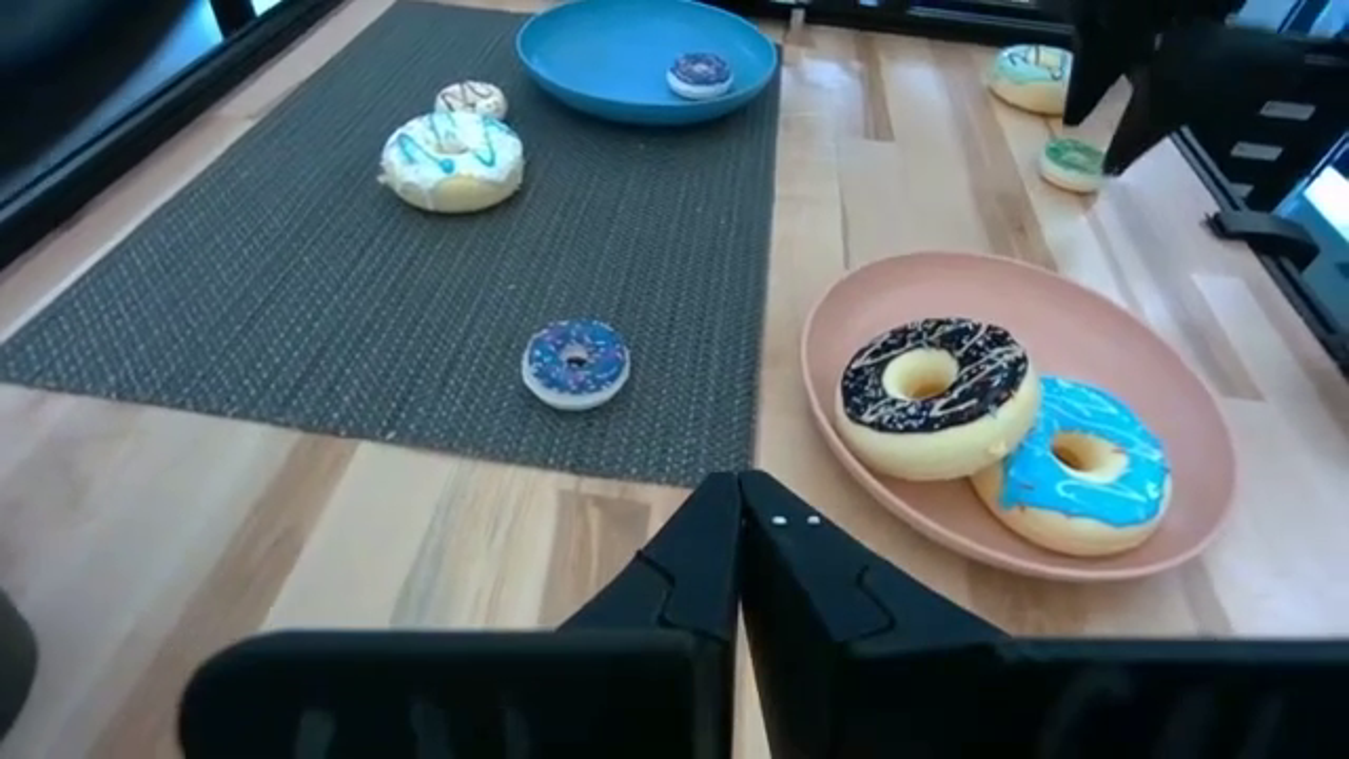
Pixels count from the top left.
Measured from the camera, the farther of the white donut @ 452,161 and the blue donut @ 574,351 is the white donut.
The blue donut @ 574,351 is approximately 4.6 cm in width.
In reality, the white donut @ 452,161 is 8.2 cm wide.
